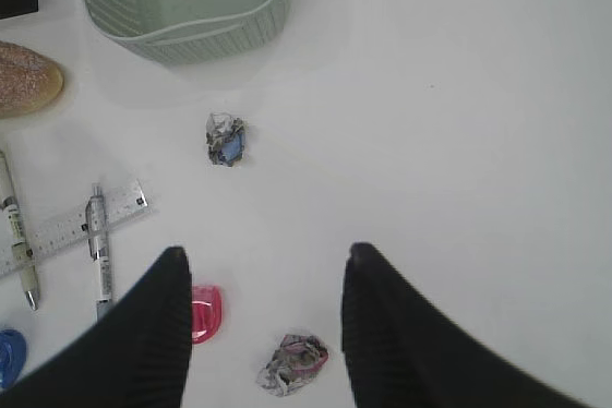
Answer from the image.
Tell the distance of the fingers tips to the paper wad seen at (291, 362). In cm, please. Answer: 29 centimeters
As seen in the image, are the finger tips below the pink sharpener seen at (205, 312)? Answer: no
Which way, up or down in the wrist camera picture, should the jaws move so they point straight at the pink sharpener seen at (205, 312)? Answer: down
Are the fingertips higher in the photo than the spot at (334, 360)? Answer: yes
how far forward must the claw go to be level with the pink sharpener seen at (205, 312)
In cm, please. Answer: 22 centimeters
